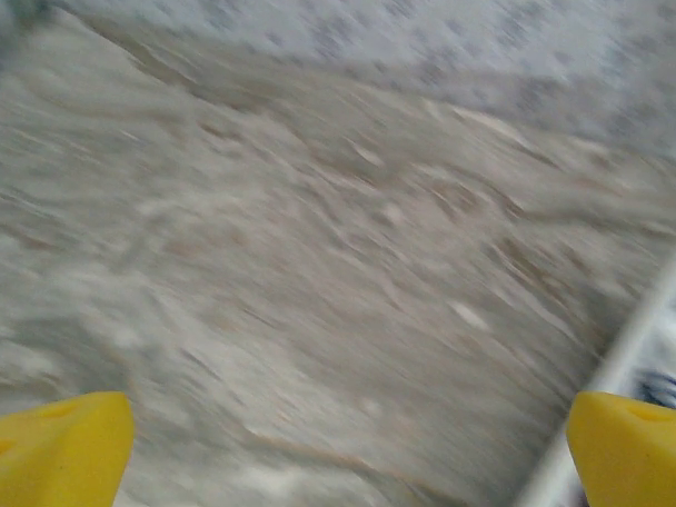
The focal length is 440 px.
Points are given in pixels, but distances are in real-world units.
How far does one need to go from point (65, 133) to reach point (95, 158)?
1.47 inches

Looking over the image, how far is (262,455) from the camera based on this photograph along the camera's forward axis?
0.279 metres

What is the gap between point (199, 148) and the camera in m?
0.389

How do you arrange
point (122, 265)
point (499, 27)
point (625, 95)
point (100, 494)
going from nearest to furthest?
point (100, 494)
point (122, 265)
point (499, 27)
point (625, 95)

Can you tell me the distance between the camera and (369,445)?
29.4 cm

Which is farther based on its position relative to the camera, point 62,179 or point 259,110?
point 259,110

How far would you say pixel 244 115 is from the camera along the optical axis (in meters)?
0.419

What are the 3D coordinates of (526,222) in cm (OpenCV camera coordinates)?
(18.4, -3.0, 42.2)

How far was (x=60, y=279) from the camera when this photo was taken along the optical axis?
1.012 ft

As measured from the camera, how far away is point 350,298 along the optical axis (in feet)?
1.133

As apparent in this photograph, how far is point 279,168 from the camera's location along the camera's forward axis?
395 millimetres

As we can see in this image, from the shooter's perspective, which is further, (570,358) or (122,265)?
(570,358)

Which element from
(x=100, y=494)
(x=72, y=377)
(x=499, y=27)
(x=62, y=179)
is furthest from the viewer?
(x=499, y=27)

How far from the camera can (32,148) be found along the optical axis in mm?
356

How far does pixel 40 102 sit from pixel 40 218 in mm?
123

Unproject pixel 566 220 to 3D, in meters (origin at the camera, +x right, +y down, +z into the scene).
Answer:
(0.230, -0.033, 0.434)

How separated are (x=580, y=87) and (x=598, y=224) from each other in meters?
0.149

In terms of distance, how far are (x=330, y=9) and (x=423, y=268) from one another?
270mm

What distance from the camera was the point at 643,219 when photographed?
456mm

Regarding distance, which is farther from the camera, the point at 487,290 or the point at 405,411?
the point at 487,290

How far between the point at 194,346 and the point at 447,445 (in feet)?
0.624

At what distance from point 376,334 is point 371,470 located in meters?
0.095

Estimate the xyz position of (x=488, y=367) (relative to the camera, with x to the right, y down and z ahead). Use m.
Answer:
(0.118, 0.089, 0.338)
